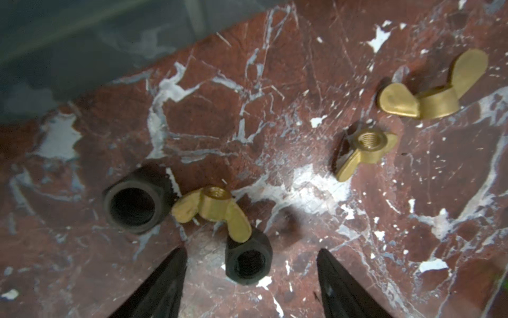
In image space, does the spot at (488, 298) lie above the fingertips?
No.
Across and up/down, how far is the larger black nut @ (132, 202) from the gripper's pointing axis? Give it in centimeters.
Left: 5.6 cm and up: 3.3 cm.
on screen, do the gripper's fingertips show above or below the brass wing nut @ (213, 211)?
Below.
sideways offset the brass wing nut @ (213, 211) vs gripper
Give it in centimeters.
Left: 1.7 cm.
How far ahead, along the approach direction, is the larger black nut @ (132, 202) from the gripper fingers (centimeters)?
0.6 cm.
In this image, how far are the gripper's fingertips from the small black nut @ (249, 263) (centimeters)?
0.3 cm.
